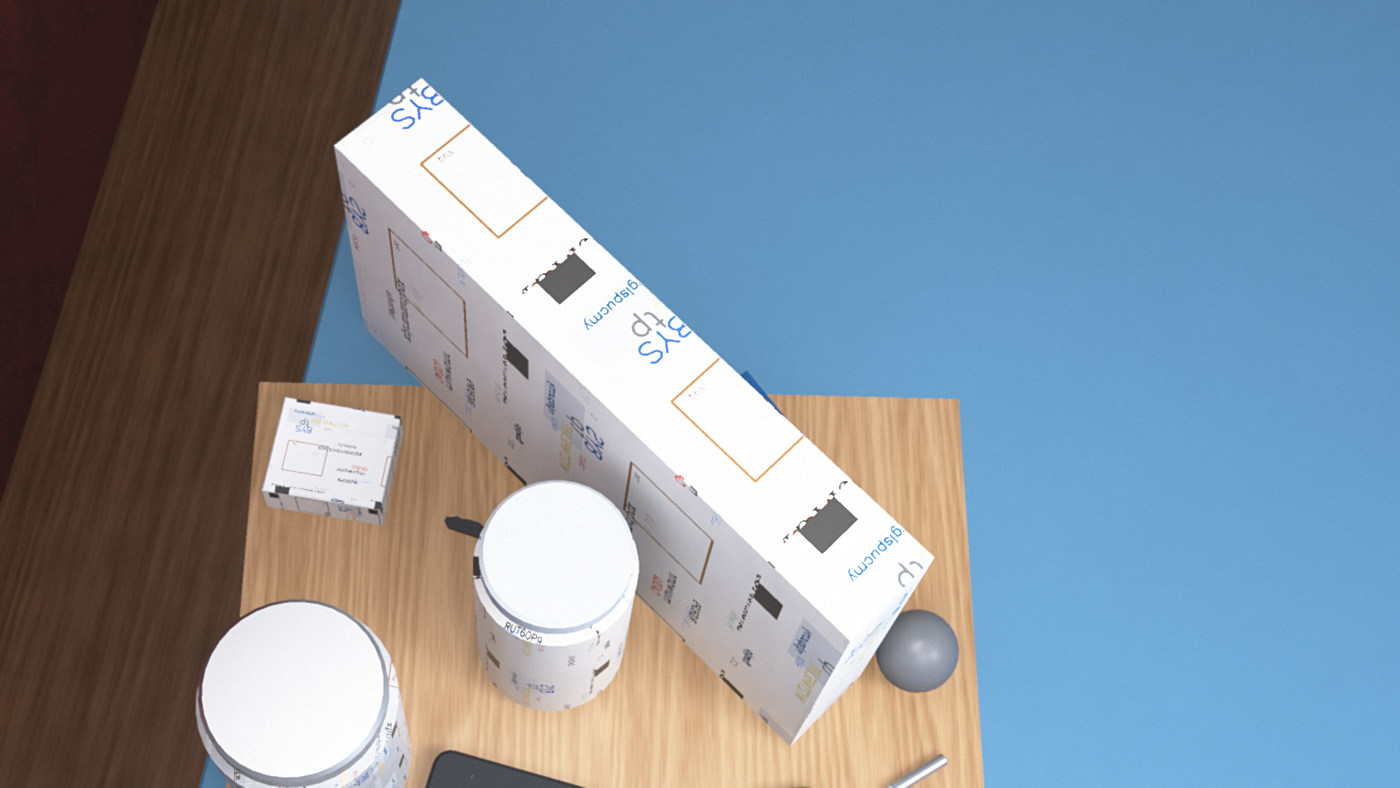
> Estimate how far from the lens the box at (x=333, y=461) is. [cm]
around 102.7 centimetres
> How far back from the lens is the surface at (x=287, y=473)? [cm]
around 102.2 centimetres
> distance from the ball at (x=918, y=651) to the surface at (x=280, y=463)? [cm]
around 34.1 centimetres
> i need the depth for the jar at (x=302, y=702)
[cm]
around 85.9 centimetres
